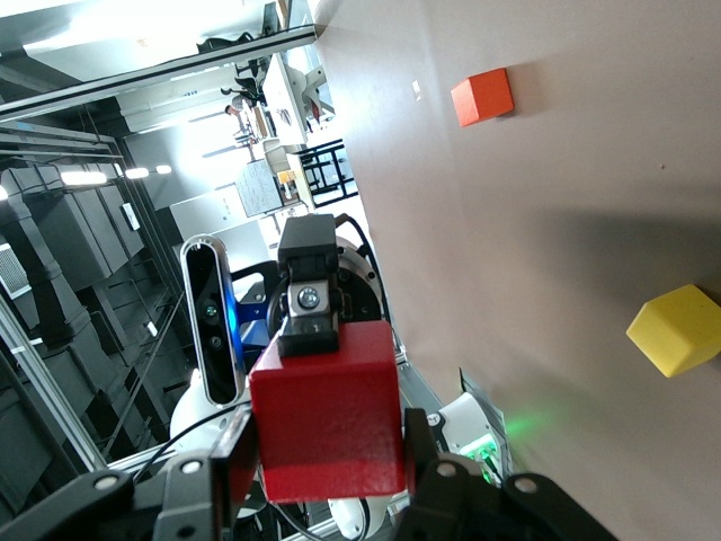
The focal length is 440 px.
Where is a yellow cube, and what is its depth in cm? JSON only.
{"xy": [676, 329], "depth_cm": 33.8}
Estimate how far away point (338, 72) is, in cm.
120.1
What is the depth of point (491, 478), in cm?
96.1
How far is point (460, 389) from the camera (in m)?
1.107
